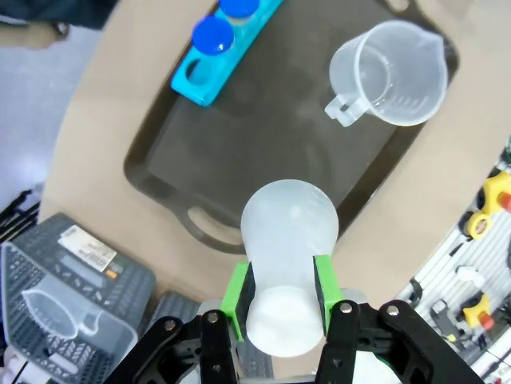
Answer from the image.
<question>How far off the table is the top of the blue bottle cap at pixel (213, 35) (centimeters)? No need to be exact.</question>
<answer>12 cm.</answer>
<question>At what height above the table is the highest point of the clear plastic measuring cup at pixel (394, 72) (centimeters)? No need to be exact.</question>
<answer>12 cm.</answer>
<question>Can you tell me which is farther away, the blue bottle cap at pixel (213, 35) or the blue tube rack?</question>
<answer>The blue tube rack.</answer>
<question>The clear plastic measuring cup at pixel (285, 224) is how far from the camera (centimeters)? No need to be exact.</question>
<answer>19 cm.</answer>
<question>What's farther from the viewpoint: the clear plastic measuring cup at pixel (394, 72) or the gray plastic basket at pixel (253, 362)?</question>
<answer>The gray plastic basket.</answer>
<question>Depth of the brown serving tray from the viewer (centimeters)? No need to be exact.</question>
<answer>34 cm.</answer>
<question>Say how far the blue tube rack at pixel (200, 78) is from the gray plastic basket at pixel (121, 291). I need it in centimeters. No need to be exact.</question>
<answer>29 cm.</answer>
